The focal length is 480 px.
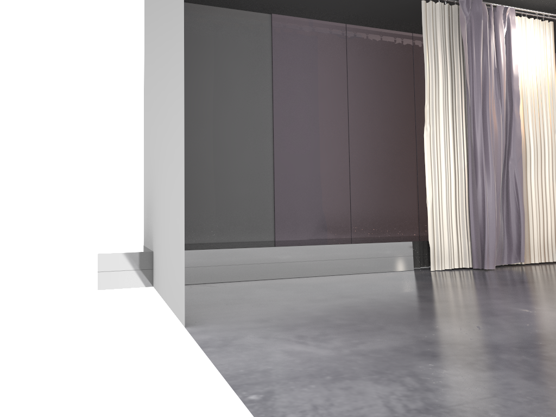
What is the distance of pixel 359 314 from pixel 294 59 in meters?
3.76

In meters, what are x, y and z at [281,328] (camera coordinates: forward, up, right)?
(2.52, -0.75, 0.02)

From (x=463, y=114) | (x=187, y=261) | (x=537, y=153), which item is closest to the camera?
(x=187, y=261)

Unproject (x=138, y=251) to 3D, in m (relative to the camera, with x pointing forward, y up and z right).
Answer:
(4.19, -0.58, -1.22)

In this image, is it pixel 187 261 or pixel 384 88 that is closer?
pixel 187 261

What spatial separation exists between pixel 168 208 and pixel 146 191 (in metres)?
1.67

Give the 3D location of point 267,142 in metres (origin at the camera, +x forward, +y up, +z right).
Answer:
(5.64, 0.50, -0.12)

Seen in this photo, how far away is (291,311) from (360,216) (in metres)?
3.20

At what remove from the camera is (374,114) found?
615 centimetres

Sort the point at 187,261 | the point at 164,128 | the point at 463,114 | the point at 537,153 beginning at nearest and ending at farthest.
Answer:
the point at 164,128, the point at 187,261, the point at 463,114, the point at 537,153

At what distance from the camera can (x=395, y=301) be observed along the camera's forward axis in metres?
3.25

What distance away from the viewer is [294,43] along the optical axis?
5820 mm

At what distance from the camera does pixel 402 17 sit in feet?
19.4

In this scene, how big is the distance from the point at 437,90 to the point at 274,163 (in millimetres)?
1962

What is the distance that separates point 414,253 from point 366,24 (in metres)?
2.99

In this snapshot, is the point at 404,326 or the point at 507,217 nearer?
the point at 404,326

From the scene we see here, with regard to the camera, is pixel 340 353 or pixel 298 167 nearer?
pixel 340 353

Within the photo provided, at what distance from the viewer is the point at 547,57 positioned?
567 centimetres

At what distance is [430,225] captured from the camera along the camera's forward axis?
4.94m

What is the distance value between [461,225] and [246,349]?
363 centimetres

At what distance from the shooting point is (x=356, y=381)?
1691 mm

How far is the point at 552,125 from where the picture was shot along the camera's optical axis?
5617 millimetres

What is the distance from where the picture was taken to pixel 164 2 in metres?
3.51
